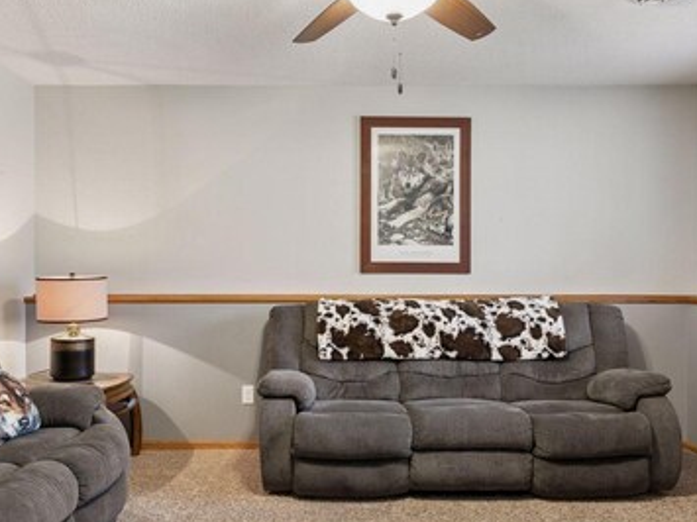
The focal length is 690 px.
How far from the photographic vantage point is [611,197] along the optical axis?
4473 mm

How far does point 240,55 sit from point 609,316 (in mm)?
2617

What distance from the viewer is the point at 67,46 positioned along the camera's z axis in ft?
12.0

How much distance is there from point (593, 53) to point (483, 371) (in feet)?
6.11

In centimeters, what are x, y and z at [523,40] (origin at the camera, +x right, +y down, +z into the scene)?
(90, -114, 360)

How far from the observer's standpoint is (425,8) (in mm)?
2209

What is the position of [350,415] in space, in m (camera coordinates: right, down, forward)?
(0.01, 0.76, 3.35)

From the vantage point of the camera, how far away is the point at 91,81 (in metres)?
4.34

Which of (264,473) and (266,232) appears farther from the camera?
(266,232)

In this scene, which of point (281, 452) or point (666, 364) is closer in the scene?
point (281, 452)

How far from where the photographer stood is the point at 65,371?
3.70 meters

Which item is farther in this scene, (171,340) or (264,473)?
(171,340)

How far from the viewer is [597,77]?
426 cm

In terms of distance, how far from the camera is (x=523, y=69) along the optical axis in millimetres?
4111

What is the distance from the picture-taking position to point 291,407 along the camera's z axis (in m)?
3.41

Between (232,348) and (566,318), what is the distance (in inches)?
81.2

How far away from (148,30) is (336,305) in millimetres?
1783

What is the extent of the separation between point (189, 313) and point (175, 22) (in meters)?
1.82

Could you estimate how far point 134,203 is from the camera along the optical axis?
444cm

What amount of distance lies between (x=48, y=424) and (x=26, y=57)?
2.12 metres

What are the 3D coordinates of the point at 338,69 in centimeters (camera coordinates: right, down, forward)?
(-6, -113, 411)
